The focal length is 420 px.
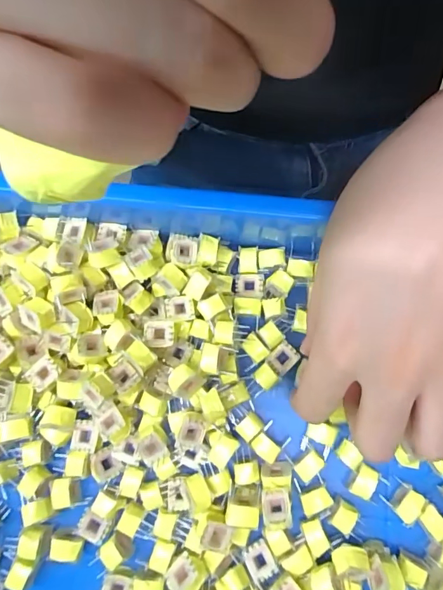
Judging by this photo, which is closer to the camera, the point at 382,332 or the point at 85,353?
the point at 382,332

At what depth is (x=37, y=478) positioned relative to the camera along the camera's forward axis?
0.24 m

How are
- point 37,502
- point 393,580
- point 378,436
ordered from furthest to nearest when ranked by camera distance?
point 37,502, point 393,580, point 378,436

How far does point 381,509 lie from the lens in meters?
0.23

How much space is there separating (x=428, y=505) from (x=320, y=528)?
0.189 ft

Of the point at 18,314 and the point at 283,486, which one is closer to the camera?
the point at 283,486

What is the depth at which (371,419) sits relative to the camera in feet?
0.57

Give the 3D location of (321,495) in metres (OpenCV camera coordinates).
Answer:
(0.053, 0.104, 0.222)

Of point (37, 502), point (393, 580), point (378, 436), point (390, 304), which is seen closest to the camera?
point (390, 304)

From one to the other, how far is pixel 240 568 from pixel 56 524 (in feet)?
0.33

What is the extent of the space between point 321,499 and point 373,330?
114mm

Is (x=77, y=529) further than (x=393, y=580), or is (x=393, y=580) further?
(x=77, y=529)

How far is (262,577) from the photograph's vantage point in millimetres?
219

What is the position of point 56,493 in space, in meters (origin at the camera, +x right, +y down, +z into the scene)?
(-0.086, 0.104, 0.236)

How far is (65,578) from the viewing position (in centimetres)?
24.2

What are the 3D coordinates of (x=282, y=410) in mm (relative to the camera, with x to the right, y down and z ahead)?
(36, 66, 243)

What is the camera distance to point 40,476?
0.24 meters

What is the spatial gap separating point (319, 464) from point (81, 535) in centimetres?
13.0

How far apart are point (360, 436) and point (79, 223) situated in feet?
0.60

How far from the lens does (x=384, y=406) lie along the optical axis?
16.9 cm

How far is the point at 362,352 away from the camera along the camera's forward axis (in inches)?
6.30

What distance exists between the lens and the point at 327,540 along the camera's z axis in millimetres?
216

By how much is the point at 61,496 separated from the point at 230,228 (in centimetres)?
17.1
